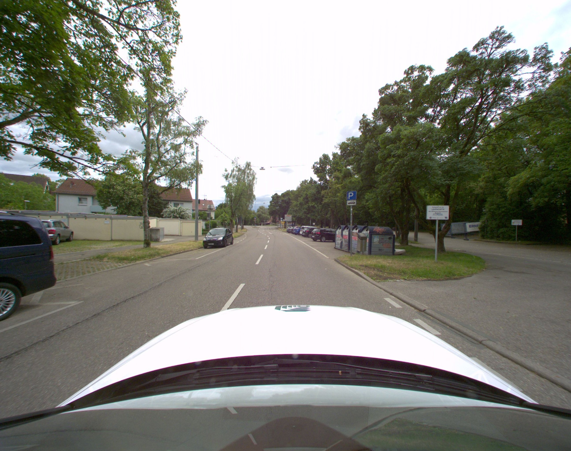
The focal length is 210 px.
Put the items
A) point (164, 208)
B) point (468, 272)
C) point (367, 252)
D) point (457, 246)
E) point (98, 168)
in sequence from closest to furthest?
point (468, 272) → point (98, 168) → point (367, 252) → point (457, 246) → point (164, 208)

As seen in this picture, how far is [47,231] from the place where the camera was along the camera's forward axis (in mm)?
4538

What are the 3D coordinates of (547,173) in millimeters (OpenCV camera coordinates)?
(21053, -4102, 17456)

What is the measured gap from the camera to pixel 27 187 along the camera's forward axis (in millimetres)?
47907

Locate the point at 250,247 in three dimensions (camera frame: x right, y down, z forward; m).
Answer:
(-3.06, 1.78, 16.89)

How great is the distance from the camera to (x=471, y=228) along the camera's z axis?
24832 mm

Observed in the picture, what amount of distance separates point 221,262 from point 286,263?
118 inches

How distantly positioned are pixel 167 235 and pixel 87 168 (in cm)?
2472

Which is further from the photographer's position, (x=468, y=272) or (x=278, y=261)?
(x=278, y=261)

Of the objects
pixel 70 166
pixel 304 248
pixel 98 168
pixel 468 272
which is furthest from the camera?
pixel 304 248

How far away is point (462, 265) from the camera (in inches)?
292

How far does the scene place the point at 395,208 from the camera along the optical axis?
1963 cm

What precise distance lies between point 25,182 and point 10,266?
8502cm

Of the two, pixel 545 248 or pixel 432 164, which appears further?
pixel 545 248

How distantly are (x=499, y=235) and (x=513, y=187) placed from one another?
198 inches

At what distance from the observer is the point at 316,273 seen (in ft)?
22.9

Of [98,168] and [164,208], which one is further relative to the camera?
[164,208]

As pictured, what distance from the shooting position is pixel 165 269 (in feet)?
27.1

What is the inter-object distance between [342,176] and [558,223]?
21.3 meters

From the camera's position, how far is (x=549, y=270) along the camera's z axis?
24.1 feet

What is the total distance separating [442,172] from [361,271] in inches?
259

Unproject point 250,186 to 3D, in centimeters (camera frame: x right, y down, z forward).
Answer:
(-775, -748, 4245)

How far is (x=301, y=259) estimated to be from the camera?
1013 cm
